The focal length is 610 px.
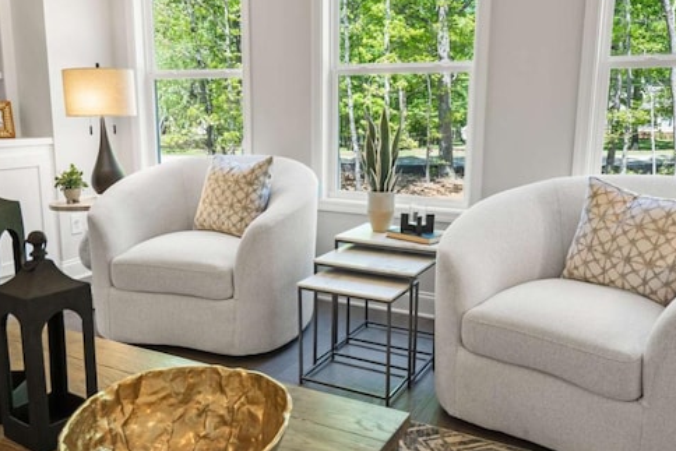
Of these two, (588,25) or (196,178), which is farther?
(196,178)

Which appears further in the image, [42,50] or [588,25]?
[42,50]

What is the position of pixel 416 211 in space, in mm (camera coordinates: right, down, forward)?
(405, -72, 3122)

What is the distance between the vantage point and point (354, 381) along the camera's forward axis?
250 centimetres

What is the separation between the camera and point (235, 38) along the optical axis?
3760 mm

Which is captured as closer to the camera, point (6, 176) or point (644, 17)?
point (644, 17)

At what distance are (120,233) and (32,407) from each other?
178 centimetres

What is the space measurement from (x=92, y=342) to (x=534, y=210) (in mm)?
1779

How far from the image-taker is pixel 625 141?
112 inches

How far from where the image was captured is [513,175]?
300 centimetres

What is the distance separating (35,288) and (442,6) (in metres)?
2.64

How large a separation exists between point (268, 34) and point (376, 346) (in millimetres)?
1871

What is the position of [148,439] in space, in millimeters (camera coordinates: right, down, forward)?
(-362, 409, 1152)

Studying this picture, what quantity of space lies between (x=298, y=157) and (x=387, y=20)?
0.90 metres

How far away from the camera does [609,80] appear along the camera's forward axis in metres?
2.82

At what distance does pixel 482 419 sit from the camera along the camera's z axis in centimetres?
209

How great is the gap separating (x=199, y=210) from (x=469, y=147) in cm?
144

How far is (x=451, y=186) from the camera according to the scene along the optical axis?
330cm

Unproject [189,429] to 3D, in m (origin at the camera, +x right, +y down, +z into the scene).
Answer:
(-0.29, 0.40, 1.18)

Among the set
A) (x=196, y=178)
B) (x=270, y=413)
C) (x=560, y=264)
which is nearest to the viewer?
(x=270, y=413)

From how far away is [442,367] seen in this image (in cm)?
217

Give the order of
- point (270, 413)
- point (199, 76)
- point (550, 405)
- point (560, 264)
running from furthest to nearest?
1. point (199, 76)
2. point (560, 264)
3. point (550, 405)
4. point (270, 413)

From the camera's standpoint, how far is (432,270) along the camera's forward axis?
3.23 m
